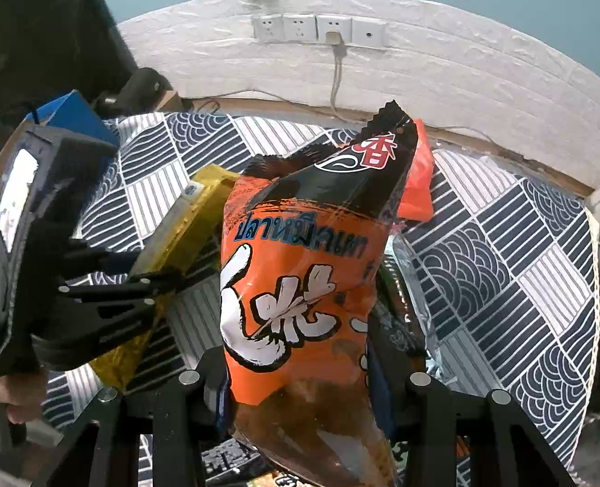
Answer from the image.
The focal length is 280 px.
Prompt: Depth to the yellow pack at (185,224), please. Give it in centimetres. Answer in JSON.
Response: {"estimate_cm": 21.0}

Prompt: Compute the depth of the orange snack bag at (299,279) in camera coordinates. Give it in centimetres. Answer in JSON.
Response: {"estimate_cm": 8.1}

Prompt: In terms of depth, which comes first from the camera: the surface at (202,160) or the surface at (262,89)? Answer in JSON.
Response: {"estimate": "surface at (202,160)"}

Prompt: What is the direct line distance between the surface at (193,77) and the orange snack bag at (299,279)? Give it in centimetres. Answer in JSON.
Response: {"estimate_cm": 96.4}

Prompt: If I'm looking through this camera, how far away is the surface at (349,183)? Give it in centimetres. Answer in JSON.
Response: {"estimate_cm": 8.8}

